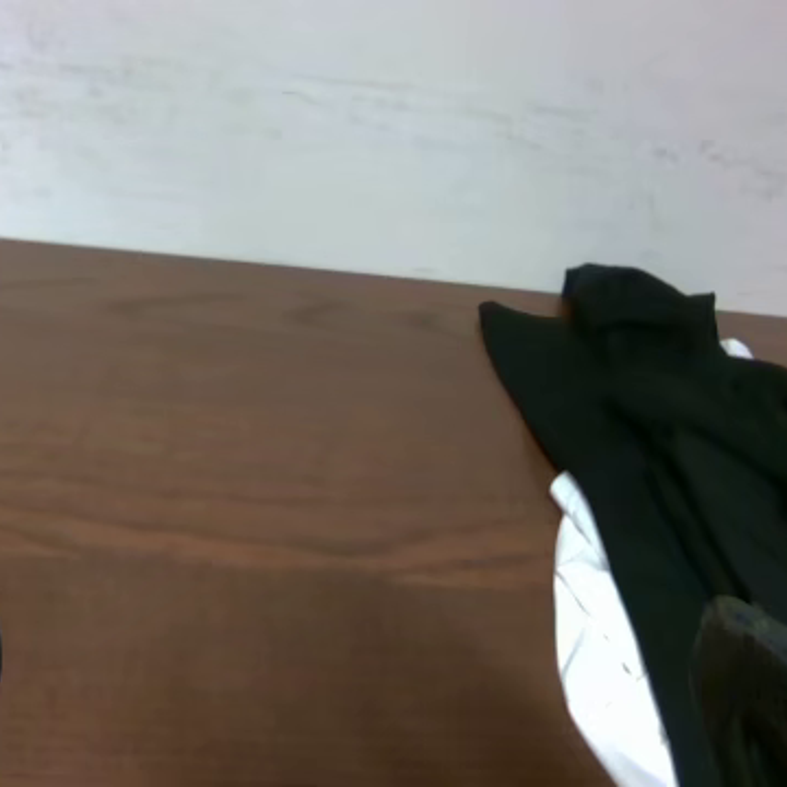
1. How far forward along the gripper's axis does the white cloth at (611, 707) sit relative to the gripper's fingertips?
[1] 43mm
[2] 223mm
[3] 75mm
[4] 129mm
4
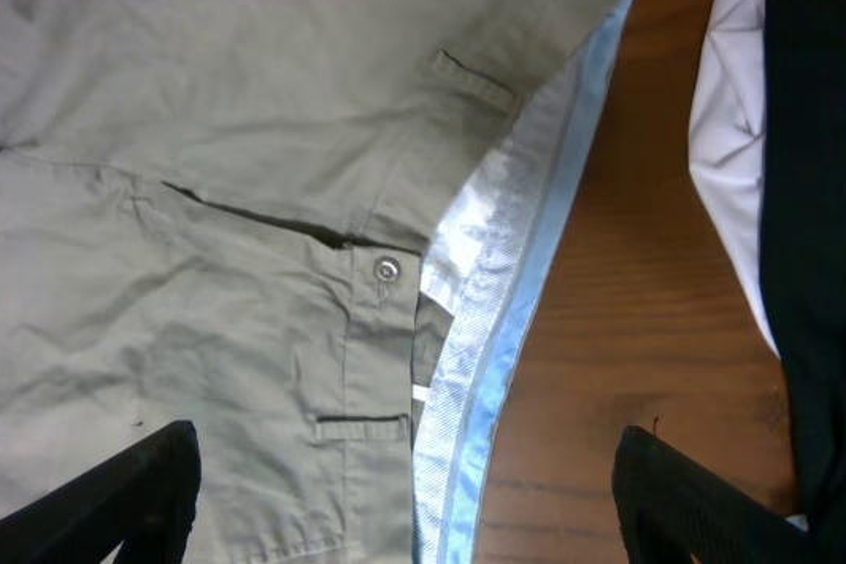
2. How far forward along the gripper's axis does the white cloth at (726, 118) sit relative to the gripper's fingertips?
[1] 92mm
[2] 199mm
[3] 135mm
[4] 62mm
2
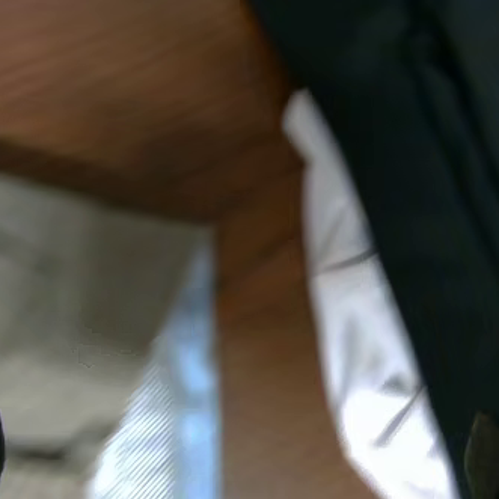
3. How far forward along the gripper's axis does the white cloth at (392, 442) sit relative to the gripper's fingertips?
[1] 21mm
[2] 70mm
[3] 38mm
2
